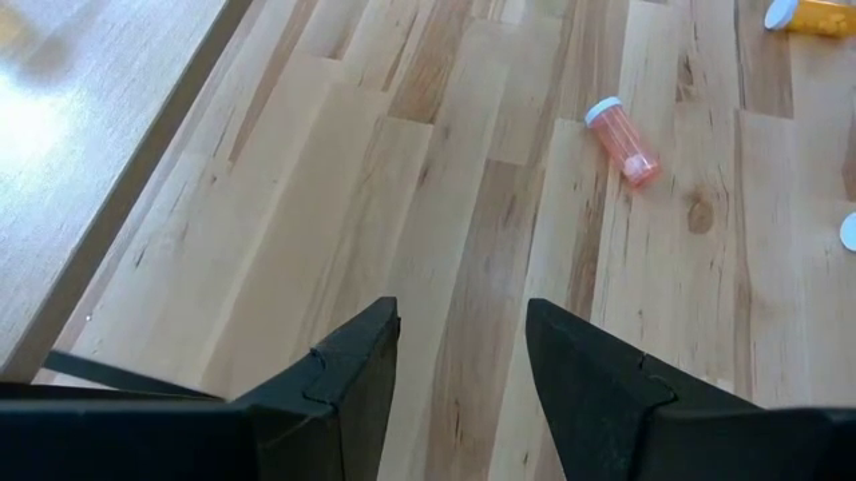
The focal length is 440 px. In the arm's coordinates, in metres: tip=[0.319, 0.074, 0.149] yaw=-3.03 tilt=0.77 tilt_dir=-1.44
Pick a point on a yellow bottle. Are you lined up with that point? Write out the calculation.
Yellow bottle: at (819, 24)
Where the gripper would land if lowered vertically: (455, 387)
Offset right in the picture ≈ 0.298 m
Offset up in the picture ≈ 0.272 m
Picture right, in the arm's axes = (cos(yaw), sin(yaw)) = (cos(-3.03), sin(-3.03)) = (-0.994, -0.111)
Picture up, in the arm's axes = (-sin(yaw), cos(yaw)) = (0.111, -0.994)
Move = offset right × picture right + offset up × picture up = 0.298 × (-0.994, -0.111) + 0.272 × (0.111, -0.994) = (-0.266, -0.303) m
Goal = tip + move = (0.319, 0.074) + (-0.266, -0.303) = (0.053, -0.229) m
Distance to move = √((-0.266)² + (-0.303)²) = 0.403 m
Lined up (within 0.02 m)? 0.403 ≥ 0.02, so no
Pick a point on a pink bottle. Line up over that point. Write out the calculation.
Pink bottle: at (637, 162)
Where the gripper would land if lowered vertically: (455, 387)
Offset right in the picture ≈ 0.129 m
Offset up in the picture ≈ 0.146 m
Picture right, in the arm's axes = (cos(yaw), sin(yaw)) = (cos(-3.03), sin(-3.03)) = (-0.994, -0.111)
Picture up, in the arm's axes = (-sin(yaw), cos(yaw)) = (0.111, -0.994)
Move = offset right × picture right + offset up × picture up = 0.129 × (-0.994, -0.111) + 0.146 × (0.111, -0.994) = (-0.112, -0.159) m
Goal = tip + move = (0.319, 0.074) + (-0.112, -0.159) = (0.207, -0.085) m
Distance to move = √((-0.112)² + (-0.159)²) = 0.194 m
Lined up to begin with (within 0.02 m)? 0.194 ≥ 0.02, so no
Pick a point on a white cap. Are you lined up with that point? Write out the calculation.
White cap: at (610, 100)
Where the gripper would land if lowered vertically: (455, 387)
Offset right in the picture ≈ 0.112 m
Offset up in the picture ≈ 0.187 m
Picture right, in the arm's axes = (cos(yaw), sin(yaw)) = (cos(-3.03), sin(-3.03)) = (-0.994, -0.111)
Picture up, in the arm's axes = (-sin(yaw), cos(yaw)) = (0.111, -0.994)
Move = offset right × picture right + offset up × picture up = 0.112 × (-0.994, -0.111) + 0.187 × (0.111, -0.994) = (-0.091, -0.198) m
Goal = tip + move = (0.319, 0.074) + (-0.091, -0.198) = (0.228, -0.124) m
Distance to move = √((-0.091)² + (-0.198)²) = 0.218 m
Lined up (within 0.02 m)? 0.218 ≥ 0.02, so no
